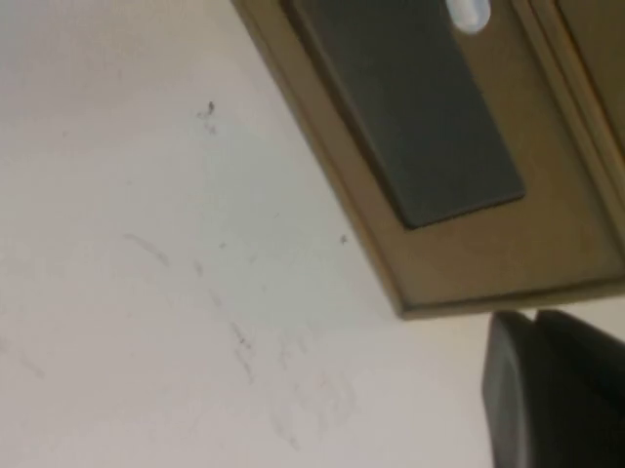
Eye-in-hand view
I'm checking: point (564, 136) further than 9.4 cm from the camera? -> yes
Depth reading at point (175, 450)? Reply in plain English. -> 25.7 cm from the camera.
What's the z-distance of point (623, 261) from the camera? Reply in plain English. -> I'd estimate 23.9 cm.
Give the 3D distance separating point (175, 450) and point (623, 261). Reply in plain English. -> Around 20.3 cm.
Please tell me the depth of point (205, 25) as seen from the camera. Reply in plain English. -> 32.0 cm.
